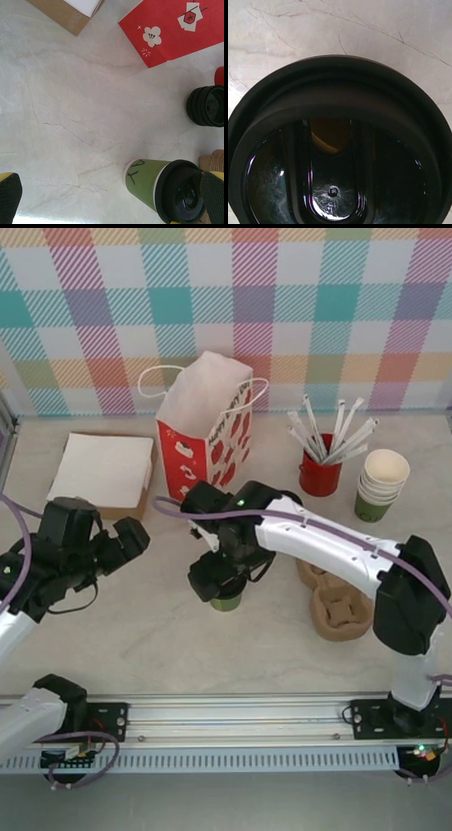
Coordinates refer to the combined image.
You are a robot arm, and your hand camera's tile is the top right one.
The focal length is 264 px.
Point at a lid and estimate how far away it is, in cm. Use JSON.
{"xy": [325, 115], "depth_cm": 7.7}
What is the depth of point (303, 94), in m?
0.083
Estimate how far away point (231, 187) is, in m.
0.093
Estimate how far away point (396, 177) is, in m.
0.089
